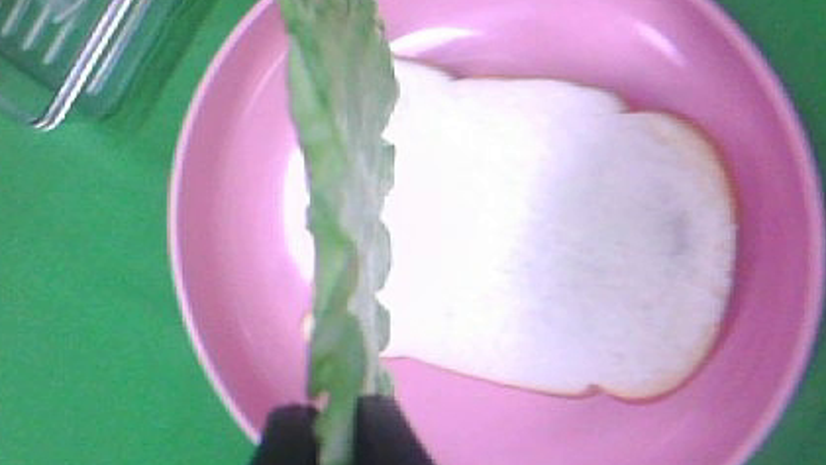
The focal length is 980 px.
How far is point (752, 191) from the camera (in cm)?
30.5
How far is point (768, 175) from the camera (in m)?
0.300
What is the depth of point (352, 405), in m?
0.112
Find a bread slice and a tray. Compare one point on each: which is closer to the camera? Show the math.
Bread slice: at (562, 220), depth ≈ 31.3 cm
Tray: at (65, 34), depth ≈ 38.5 cm
Depths: 31.3 < 38.5
Closer to the camera: bread slice
